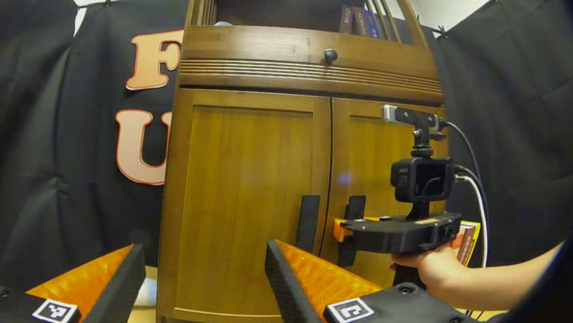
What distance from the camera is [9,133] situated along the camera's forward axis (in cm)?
46.4

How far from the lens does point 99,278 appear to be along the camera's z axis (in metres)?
0.09

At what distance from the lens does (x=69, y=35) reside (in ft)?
2.35

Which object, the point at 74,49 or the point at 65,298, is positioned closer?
the point at 65,298

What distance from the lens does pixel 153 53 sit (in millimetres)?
861

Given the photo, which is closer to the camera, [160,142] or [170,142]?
[170,142]

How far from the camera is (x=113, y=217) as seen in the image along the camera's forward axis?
85.9 cm

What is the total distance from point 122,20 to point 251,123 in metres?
1.02

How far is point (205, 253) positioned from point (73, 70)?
1014 mm

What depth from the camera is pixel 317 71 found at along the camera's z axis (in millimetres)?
455

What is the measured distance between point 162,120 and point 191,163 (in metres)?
0.57

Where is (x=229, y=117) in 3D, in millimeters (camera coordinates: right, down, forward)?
(-95, -84, 423)

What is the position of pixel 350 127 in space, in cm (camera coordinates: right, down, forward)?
(11.9, -6.6, 46.3)

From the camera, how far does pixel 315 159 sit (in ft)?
1.48

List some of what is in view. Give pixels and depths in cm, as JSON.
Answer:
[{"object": "shut doors", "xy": [246, 198], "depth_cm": 42.9}]

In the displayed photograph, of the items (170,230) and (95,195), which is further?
(95,195)

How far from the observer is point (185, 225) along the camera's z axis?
40.8 cm
